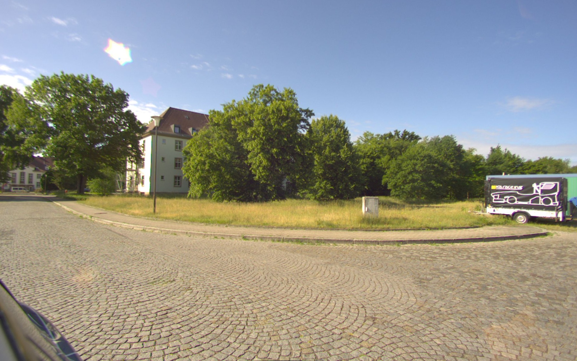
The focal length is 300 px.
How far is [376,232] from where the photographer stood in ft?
36.9

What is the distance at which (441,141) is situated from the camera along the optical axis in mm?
59276

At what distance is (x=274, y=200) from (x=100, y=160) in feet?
125

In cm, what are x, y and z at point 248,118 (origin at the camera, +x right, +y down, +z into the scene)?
(-336, -559, 2828)

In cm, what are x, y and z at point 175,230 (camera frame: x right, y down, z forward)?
(-425, 196, 1178)

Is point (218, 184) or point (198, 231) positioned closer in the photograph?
point (198, 231)

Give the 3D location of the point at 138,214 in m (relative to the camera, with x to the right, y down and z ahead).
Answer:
(-8.44, 1.97, 17.41)

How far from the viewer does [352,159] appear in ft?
137

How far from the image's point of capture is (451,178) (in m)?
58.5

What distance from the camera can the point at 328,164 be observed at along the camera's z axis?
4006cm

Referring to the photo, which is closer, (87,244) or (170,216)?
(87,244)

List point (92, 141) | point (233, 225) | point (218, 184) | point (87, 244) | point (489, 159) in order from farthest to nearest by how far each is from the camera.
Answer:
point (489, 159), point (92, 141), point (218, 184), point (233, 225), point (87, 244)

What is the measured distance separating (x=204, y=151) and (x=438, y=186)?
37.0 meters

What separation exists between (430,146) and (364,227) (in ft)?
184

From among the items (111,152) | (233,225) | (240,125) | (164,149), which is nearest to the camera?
(233,225)

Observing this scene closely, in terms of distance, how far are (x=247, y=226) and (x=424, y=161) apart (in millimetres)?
43837

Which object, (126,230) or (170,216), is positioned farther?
(170,216)

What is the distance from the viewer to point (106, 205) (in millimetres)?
25233

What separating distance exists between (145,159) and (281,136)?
40.3 m

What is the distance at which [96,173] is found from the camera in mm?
46244

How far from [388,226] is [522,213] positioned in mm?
8788

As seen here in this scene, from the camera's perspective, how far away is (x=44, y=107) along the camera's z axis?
43961 millimetres

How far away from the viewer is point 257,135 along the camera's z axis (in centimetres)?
2701
